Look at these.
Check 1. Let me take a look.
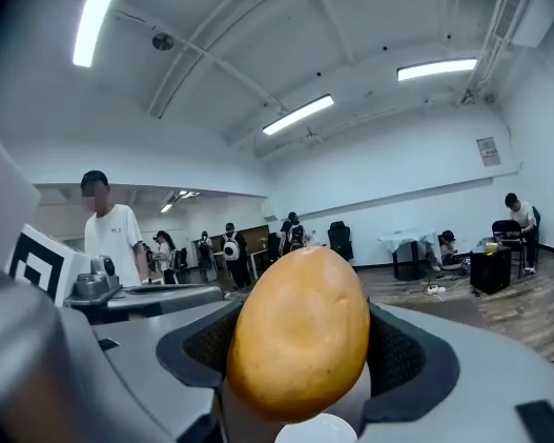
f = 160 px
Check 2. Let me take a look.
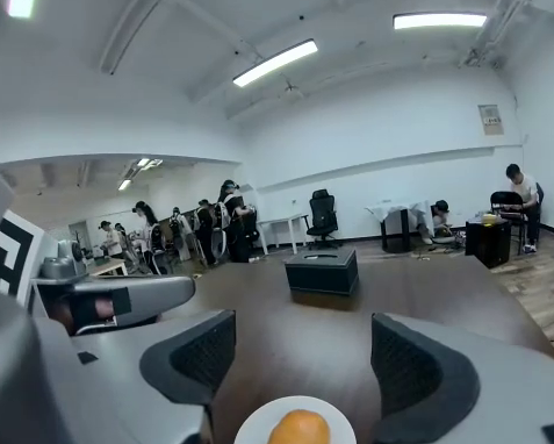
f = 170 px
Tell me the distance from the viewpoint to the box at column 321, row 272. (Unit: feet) 1.6 feet.
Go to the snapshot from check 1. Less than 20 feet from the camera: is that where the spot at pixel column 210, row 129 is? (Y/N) Y.
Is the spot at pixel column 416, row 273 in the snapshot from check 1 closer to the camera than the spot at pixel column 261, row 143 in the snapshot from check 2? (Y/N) Y.
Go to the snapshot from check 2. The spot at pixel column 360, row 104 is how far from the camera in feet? 9.3 feet.
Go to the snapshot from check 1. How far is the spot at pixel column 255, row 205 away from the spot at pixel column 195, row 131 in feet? 9.3 feet.
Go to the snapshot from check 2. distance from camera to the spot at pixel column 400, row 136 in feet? 8.5 feet.
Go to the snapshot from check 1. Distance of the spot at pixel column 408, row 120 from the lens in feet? 7.8 feet.
